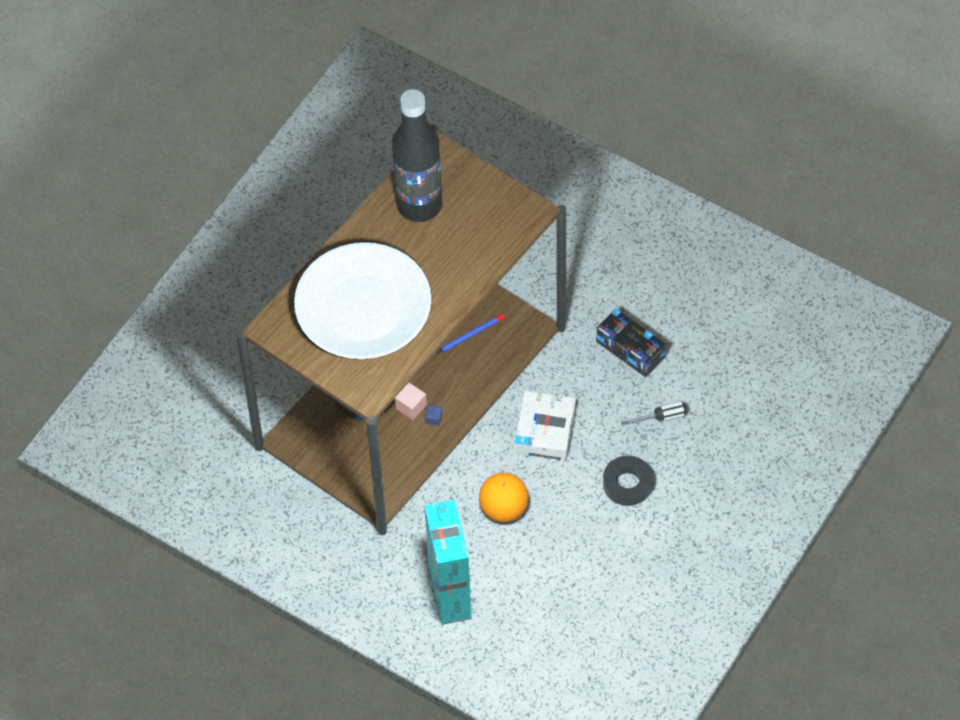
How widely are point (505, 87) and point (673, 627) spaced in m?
1.797

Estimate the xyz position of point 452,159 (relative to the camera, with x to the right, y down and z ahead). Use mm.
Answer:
(-36, -263, 4233)

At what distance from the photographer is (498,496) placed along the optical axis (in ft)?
13.929

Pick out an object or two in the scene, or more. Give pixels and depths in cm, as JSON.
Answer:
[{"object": "plate", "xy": [362, 300], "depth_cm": 412.0}]

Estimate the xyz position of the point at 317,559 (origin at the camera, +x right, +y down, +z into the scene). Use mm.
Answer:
(-215, 263, 4269)

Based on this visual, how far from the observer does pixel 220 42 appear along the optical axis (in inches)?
230.27

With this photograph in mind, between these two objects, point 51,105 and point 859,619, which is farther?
point 51,105

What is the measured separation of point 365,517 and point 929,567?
133.0cm

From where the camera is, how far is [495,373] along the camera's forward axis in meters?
4.399

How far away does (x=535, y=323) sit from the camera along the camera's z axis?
4.439 m

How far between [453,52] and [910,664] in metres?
1.429

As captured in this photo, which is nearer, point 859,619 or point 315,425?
point 315,425

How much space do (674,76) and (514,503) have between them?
1.719 metres

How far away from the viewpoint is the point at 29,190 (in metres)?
5.691

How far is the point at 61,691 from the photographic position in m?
5.192

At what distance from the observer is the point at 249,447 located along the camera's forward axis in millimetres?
4358

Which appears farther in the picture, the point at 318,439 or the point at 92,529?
the point at 92,529

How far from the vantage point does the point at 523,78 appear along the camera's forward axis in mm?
5794
